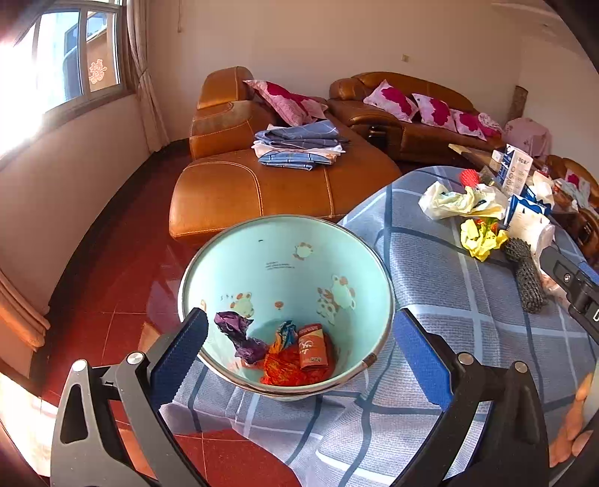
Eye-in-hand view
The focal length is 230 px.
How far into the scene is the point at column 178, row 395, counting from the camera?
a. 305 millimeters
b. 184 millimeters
a. 305 millimeters
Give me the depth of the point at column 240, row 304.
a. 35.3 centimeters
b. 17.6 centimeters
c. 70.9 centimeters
a. 35.3 centimeters
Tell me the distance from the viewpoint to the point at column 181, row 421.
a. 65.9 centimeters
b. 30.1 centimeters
b. 30.1 centimeters
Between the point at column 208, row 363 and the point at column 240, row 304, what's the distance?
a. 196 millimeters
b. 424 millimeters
a. 196 millimeters
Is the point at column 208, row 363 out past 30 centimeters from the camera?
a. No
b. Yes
a. No
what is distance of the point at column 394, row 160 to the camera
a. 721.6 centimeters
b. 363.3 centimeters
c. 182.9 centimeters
c. 182.9 centimeters
